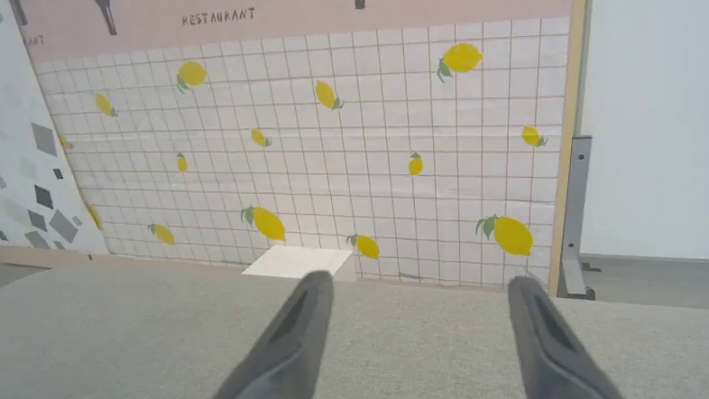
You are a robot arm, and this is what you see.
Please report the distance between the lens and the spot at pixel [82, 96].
approx. 111.2 cm

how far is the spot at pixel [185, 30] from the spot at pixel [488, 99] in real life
approx. 61.1 cm

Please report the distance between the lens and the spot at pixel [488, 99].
approx. 77.0 cm

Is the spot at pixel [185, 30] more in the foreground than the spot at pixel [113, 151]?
yes

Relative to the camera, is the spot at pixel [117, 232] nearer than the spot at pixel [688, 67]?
no

